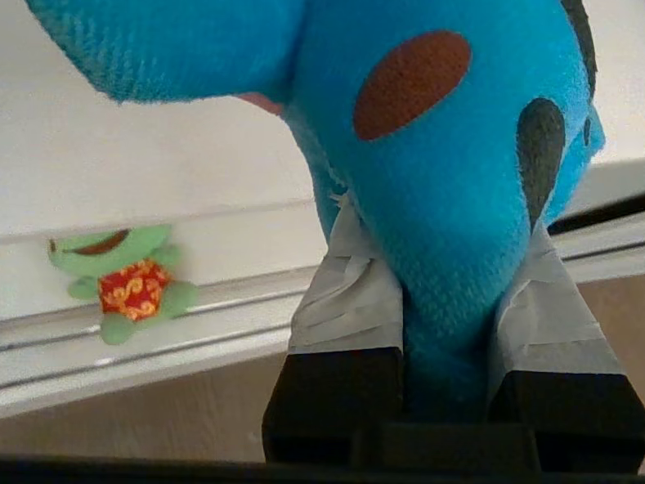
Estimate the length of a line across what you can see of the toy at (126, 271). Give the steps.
True size ≈ 12.7 cm
Edge pixels: (75, 297), (175, 247)
Size in pixels = sqrt((175 - 75)^2 + (297 - 247)^2) = 112 px
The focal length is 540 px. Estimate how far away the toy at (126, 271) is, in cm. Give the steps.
Depth = focal length * true size / size in pixels = 540 * 12.7 / 112 = 61.2 cm
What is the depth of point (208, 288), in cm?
68.9
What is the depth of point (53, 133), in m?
0.252
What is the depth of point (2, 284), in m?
0.597
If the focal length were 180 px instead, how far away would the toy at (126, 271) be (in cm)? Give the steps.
Depth = focal length * true size / size in pixels = 180 * 12.7 / 112 = 20.4 cm
